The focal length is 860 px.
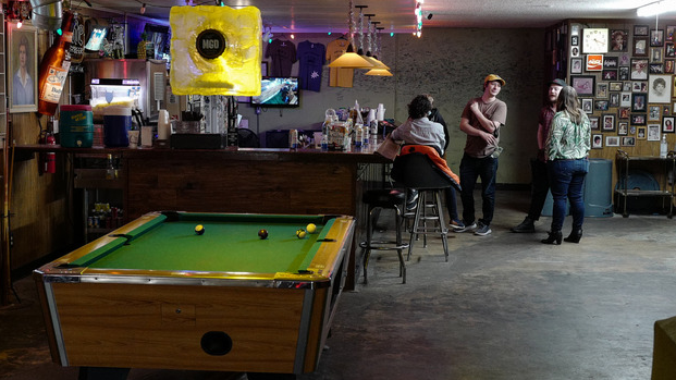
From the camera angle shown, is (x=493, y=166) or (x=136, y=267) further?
(x=493, y=166)

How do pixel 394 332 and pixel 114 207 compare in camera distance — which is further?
pixel 114 207

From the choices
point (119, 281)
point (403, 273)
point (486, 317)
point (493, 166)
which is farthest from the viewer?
point (493, 166)

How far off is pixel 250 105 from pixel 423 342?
10.2 m

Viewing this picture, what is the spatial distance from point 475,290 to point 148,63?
181 inches

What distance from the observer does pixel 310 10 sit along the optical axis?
10.5 metres

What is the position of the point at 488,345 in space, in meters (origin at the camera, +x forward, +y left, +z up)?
(5.56, -0.96, -1.00)

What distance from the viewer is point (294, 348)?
3.48 meters

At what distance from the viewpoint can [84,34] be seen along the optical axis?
9072 mm

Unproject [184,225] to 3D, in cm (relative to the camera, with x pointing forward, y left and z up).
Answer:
(504, 91, -21)

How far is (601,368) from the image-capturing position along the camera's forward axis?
5129 mm

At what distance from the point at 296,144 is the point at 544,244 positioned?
3.65 m

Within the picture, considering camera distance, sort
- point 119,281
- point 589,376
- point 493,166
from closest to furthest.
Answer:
point 119,281, point 589,376, point 493,166

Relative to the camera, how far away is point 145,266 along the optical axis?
3.82m

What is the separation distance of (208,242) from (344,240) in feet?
2.35

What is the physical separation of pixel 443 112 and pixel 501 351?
9449mm

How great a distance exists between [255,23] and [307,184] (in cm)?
203

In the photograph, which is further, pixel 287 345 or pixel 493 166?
pixel 493 166

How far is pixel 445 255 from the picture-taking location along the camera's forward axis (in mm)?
8369

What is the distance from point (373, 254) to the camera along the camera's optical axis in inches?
348

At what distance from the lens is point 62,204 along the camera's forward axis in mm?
8592

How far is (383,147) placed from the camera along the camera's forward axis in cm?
754

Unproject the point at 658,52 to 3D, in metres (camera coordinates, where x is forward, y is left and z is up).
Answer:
(11.84, -4.34, 1.86)
